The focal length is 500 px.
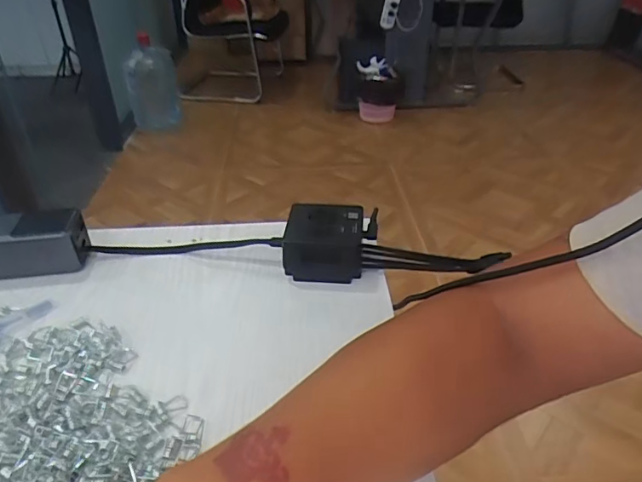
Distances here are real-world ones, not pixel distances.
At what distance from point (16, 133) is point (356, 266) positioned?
1.426m

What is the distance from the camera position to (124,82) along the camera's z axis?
84.32 inches

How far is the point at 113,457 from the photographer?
1.111 feet

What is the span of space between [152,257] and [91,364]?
15.5 cm

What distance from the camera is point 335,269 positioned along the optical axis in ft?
1.637

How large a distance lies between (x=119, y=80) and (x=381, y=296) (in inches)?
78.92

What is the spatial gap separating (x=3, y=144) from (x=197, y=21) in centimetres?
123.5

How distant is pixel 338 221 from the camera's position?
0.514m

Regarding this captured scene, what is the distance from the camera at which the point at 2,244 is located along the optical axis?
48.7cm

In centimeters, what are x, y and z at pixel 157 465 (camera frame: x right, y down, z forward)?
(-11.0, 15.2, 34.0)

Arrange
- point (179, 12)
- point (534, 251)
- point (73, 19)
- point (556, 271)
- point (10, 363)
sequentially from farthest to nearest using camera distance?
point (179, 12), point (73, 19), point (10, 363), point (534, 251), point (556, 271)

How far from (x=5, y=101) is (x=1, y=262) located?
3.938ft

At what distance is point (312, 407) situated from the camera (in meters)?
0.276

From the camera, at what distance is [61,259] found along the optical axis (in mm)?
508

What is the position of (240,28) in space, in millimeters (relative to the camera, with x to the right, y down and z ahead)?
(-407, -1075, 2546)

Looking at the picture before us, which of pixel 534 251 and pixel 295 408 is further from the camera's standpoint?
pixel 534 251

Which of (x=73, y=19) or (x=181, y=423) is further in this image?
(x=73, y=19)

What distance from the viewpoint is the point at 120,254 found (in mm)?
542

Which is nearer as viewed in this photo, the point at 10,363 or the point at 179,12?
the point at 10,363

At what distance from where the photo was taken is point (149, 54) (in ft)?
7.135

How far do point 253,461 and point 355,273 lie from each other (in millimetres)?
271

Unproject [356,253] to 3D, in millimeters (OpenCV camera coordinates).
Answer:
(35, 12, 494)

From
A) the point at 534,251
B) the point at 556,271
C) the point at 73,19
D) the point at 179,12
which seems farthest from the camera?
the point at 179,12
